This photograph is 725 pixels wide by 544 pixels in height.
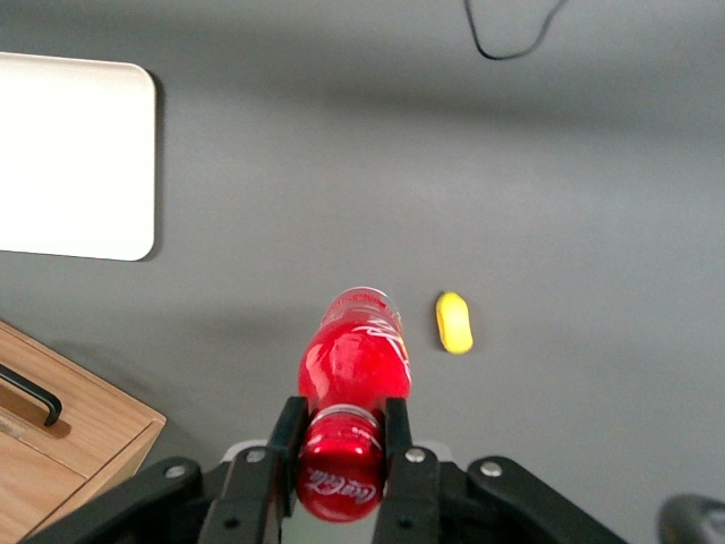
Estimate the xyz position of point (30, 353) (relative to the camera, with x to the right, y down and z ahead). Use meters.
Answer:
(-0.482, 0.115, 0.617)

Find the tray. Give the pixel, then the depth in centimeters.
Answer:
[75,158], 60.7 centimeters

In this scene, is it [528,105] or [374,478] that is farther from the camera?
[528,105]

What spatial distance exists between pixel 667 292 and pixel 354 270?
46.0cm

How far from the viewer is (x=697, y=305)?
2.087 ft

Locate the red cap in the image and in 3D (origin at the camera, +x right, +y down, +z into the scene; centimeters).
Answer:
(339, 479), at (-0.8, 5.8, 12.1)

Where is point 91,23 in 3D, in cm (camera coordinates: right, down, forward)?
(-37.2, -33.5, 58.2)

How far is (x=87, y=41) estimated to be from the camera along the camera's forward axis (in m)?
0.585

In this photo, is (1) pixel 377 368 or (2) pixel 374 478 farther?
(1) pixel 377 368

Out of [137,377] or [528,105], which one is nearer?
[528,105]

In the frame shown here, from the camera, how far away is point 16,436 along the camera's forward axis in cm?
49.5

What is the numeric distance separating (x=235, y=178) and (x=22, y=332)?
0.397 metres

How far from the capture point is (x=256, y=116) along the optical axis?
0.599m

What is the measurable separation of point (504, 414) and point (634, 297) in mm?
257

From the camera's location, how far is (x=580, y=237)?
62.2cm

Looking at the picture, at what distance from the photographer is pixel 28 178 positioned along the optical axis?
61.2 cm

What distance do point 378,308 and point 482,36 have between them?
50.4cm

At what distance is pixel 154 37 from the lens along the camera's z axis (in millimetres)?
584

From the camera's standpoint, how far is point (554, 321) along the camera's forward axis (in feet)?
2.099
